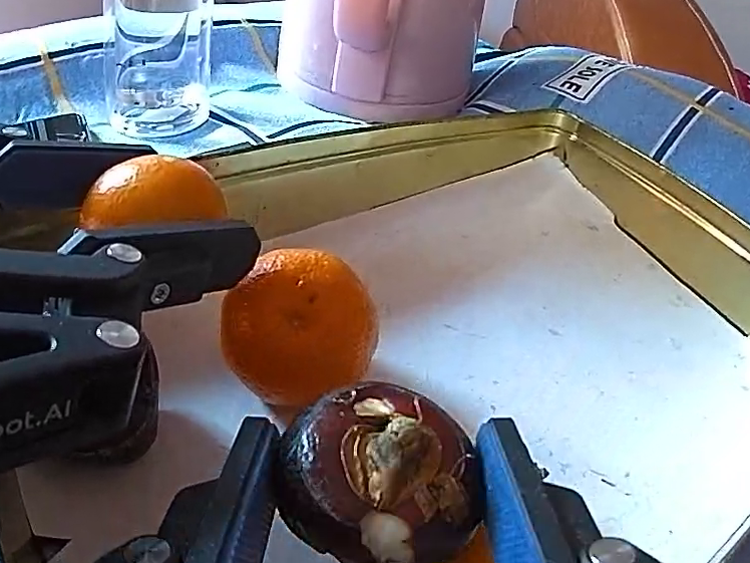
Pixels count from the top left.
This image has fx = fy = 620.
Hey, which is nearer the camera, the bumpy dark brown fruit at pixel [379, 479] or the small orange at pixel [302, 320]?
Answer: Between the bumpy dark brown fruit at pixel [379, 479] and the small orange at pixel [302, 320], the lens is nearest to the bumpy dark brown fruit.
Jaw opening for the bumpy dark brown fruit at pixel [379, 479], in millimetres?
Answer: Side to side, the width of the bumpy dark brown fruit at pixel [379, 479] is about 38 millimetres.
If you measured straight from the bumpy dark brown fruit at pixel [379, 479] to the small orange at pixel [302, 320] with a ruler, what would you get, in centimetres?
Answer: The Euclidean distance from the bumpy dark brown fruit at pixel [379, 479] to the small orange at pixel [302, 320] measures 7.0 centimetres.
